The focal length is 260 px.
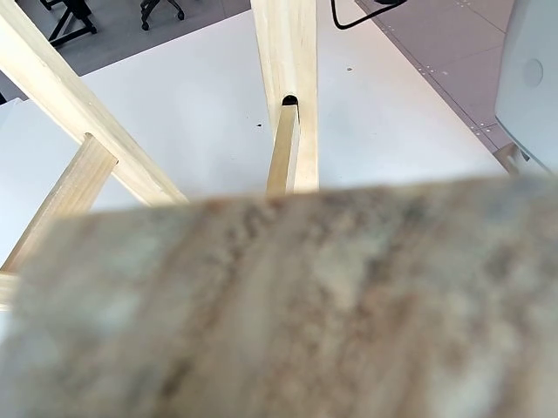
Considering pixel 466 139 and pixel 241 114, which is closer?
pixel 466 139

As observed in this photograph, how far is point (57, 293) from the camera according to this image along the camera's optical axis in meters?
0.05

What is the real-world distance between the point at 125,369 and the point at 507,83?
1.026 ft

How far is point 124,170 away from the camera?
16.5cm

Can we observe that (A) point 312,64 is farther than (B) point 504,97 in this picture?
No

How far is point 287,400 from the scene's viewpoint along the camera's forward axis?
4.1 cm

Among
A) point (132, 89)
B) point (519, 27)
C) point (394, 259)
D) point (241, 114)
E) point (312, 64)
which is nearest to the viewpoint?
point (394, 259)

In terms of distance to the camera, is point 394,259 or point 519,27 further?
point 519,27

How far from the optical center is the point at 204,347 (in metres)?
0.04

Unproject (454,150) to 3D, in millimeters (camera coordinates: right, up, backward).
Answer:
(180, 83, -289)

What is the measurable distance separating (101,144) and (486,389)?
7.42 inches

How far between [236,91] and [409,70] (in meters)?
0.25

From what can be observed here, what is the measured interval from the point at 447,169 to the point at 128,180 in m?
0.29

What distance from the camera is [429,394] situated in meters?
0.04

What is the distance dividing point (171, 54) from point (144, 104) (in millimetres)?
130

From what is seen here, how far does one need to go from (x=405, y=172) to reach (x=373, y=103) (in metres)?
0.12

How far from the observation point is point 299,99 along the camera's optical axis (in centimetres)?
13.3

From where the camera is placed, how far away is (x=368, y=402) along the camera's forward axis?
39 mm

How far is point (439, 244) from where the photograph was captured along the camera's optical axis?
4.7 cm

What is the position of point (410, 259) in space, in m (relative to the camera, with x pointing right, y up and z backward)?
(0.021, -0.006, -0.045)

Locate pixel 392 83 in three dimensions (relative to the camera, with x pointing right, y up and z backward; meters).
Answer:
(0.139, 0.192, -0.354)

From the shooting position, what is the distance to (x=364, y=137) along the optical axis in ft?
1.05

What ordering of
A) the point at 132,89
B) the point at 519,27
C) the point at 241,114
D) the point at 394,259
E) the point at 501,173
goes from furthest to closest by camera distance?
the point at 132,89 → the point at 241,114 → the point at 501,173 → the point at 519,27 → the point at 394,259
